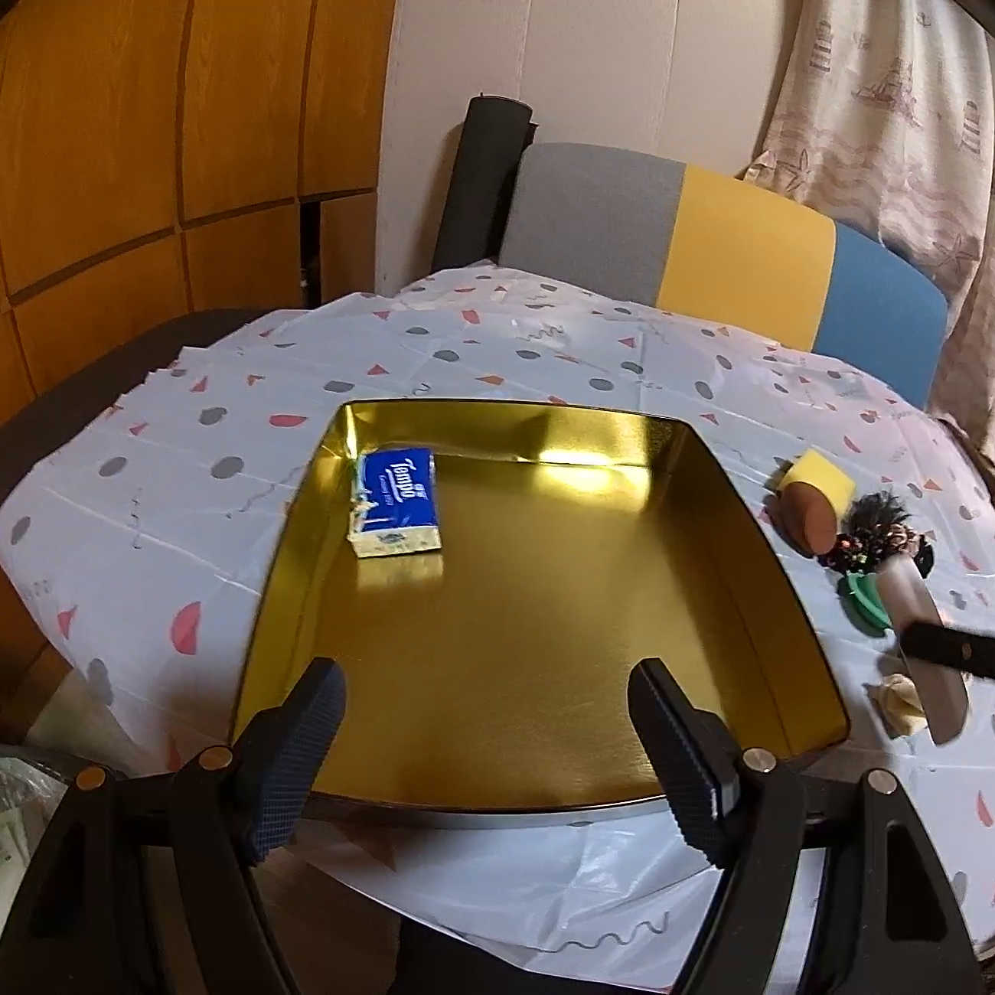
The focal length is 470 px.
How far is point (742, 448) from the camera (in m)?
0.44
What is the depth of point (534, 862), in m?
0.17
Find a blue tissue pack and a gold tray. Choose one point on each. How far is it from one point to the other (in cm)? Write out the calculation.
Blue tissue pack: pixel (397, 502), depth ≈ 28.1 cm
Gold tray: pixel (535, 613), depth ≈ 26.9 cm
Offset across the image ≈ 10.5 cm
Depth offset = 28.1 - 26.9 = 1.2 cm
Total distance = √(offset across the image² + depth offset²) = √(10.5² + 1.2²) = 10.6 cm
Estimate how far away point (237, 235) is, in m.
0.76
